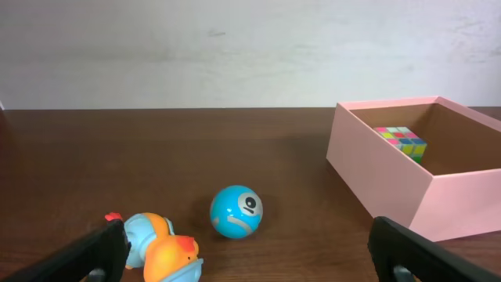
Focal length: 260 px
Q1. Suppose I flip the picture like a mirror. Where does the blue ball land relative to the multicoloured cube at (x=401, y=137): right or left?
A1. Right

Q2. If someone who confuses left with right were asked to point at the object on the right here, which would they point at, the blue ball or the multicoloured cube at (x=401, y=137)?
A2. The blue ball

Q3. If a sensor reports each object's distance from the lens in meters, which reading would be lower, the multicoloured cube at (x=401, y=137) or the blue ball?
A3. The blue ball

